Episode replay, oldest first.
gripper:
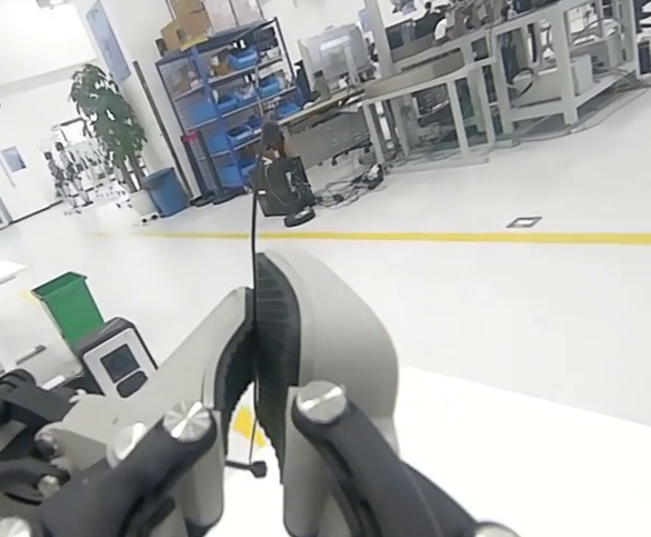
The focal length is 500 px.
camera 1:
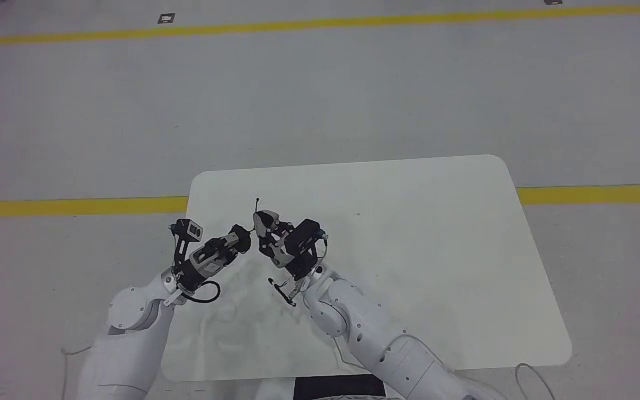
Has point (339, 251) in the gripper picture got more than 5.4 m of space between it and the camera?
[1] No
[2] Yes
1
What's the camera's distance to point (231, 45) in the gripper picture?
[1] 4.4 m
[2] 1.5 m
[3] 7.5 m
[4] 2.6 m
1
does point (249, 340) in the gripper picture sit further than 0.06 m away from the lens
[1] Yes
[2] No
1
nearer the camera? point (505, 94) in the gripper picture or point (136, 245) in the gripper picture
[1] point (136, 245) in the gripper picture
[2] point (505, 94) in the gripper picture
2
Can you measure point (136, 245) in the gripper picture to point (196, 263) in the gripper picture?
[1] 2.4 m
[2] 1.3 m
2
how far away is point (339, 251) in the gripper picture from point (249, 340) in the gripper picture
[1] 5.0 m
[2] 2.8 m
2
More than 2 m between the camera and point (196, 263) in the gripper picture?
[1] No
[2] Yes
2
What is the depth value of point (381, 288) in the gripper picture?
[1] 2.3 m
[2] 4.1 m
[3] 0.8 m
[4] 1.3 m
1
